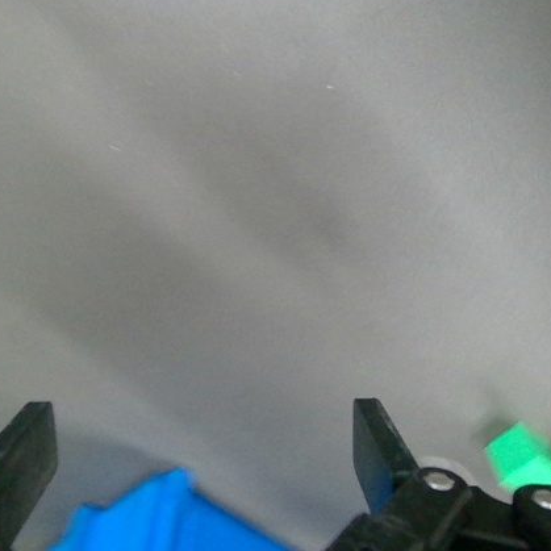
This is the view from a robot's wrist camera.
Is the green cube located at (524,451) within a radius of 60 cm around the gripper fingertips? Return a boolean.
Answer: true
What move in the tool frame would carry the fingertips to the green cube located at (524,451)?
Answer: right: 23.5 cm, down: 12.4 cm and forward: 22.4 cm
